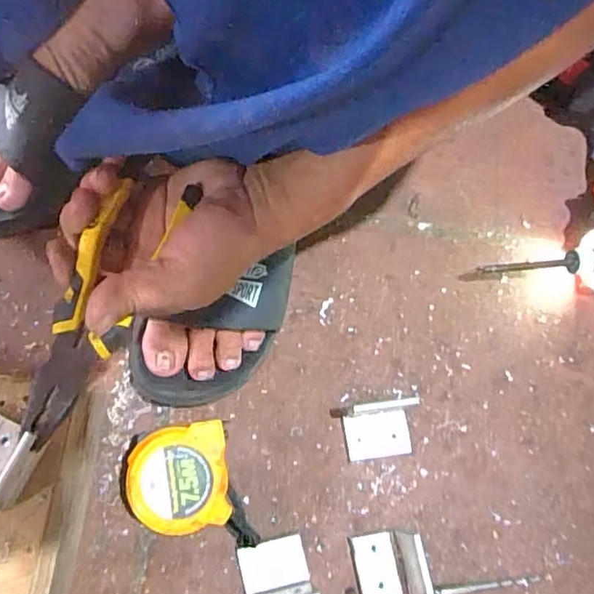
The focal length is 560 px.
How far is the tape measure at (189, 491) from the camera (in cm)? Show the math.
Opposite edges: (133, 438), (260, 542)
True size ≈ 11.4 cm
Size in the image = √((260 - 133)² + (542 - 438)²) = 164 px
Distance from the camera = focal length · true size / size in the image = 560 · 11.4 / 164 = 38.9 cm
